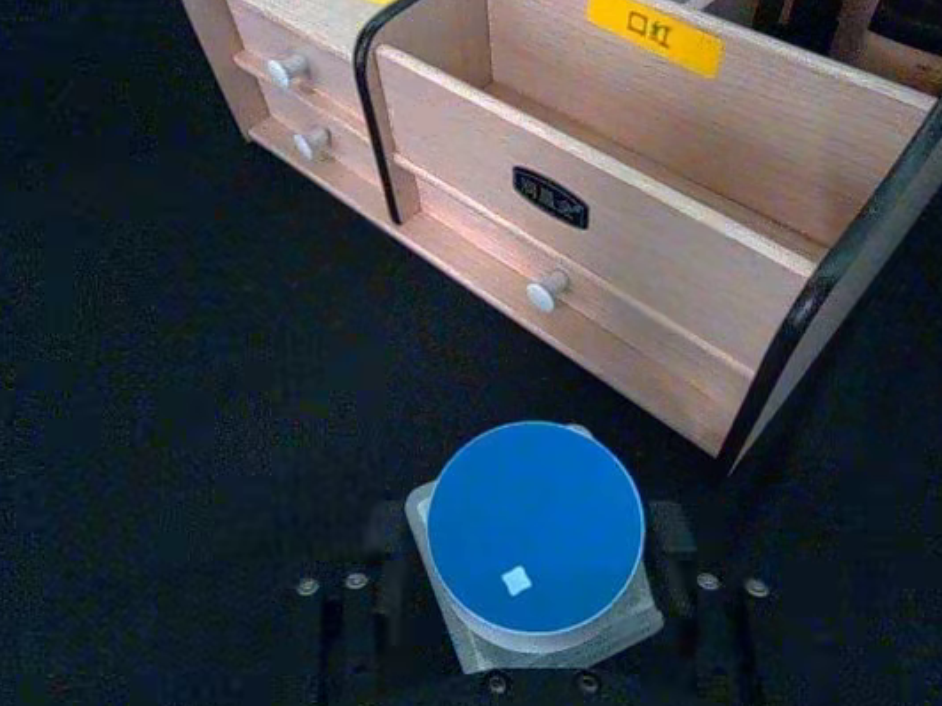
How wide is the blue lid, so I know how far to open the claw? Give it in meters. Roughly is fine. Leave out the unit. 0.05
From where this photo was taken, how far away is the blue lid? Give it in meters. Roughly is fine. Leave out the unit. 0.15
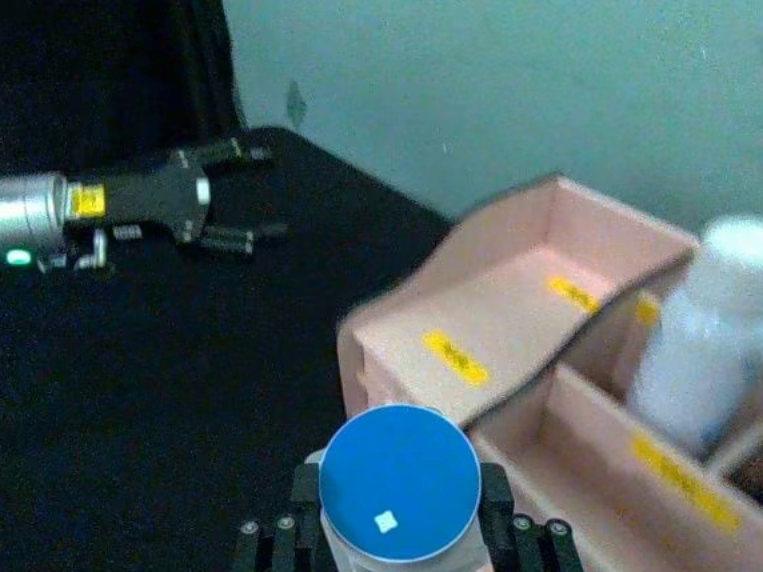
From where this photo was taken, how far away is the blue lid? Give it in meters. Roughly is fine. Leave out the unit. 0.15
